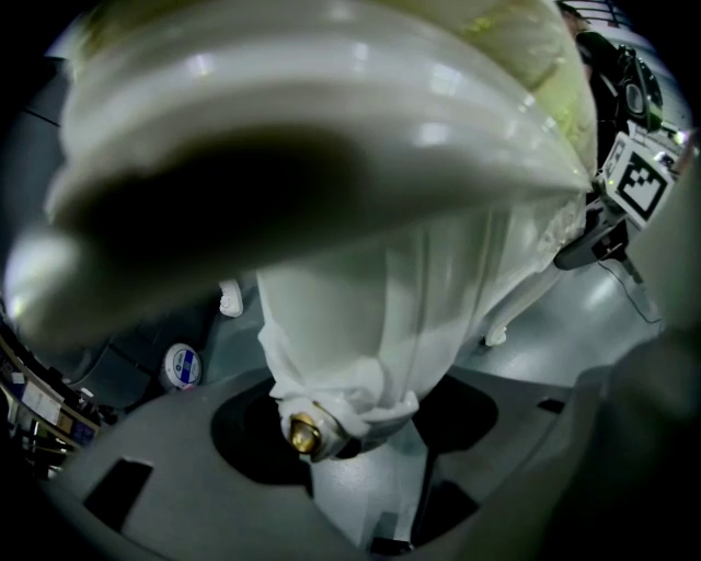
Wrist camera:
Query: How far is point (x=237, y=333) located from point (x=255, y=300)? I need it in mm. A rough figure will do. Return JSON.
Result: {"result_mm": 138}
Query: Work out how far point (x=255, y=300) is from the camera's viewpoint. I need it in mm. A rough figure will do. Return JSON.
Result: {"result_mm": 553}
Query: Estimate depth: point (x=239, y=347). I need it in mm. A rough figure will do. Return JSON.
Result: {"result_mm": 417}
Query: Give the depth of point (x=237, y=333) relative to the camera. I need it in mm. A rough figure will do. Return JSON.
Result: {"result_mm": 454}
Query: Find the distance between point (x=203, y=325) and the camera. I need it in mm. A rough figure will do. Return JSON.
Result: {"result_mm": 463}
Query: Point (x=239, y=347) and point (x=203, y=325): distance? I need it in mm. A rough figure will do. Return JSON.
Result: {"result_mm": 206}
